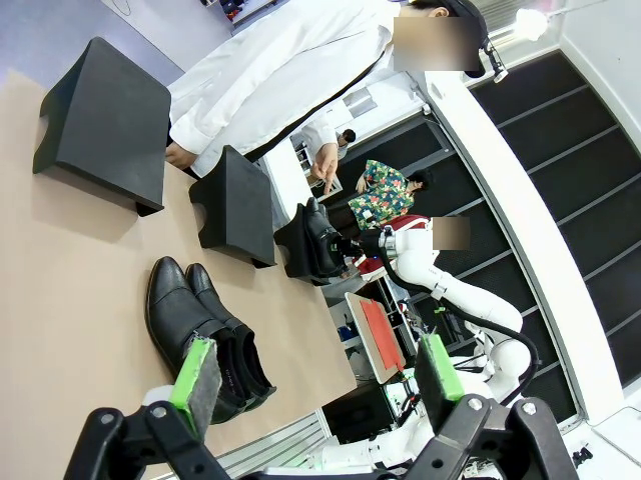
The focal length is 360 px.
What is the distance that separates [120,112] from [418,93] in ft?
17.18

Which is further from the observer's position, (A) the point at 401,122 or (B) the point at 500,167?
(A) the point at 401,122

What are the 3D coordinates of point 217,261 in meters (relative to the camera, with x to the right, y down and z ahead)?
(-0.223, 0.035, 0.771)

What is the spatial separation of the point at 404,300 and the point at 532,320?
1728 millimetres

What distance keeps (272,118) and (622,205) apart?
4812 millimetres

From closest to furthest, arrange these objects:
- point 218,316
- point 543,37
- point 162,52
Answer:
point 218,316
point 162,52
point 543,37

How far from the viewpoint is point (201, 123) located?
2.524ft

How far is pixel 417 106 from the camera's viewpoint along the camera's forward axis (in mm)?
4943

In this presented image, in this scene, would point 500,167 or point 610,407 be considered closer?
point 610,407

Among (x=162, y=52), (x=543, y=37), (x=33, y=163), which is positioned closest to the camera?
(x=33, y=163)

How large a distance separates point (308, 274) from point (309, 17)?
2.390ft

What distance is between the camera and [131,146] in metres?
0.50

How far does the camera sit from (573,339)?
3498 mm

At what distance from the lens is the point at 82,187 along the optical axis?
0.46 m

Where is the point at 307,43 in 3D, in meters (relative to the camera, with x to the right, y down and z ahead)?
(-0.028, -0.478, 0.768)

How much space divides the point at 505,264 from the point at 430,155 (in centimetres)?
191.7

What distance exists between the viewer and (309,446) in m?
0.98

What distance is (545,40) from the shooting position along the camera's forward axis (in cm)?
409.3

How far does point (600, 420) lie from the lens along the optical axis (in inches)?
119.28

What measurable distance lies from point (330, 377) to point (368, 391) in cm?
118.3

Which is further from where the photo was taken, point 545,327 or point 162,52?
point 545,327

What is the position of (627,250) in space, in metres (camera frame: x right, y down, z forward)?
(3.877, 0.063, 3.403)

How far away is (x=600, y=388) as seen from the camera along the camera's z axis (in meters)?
3.16
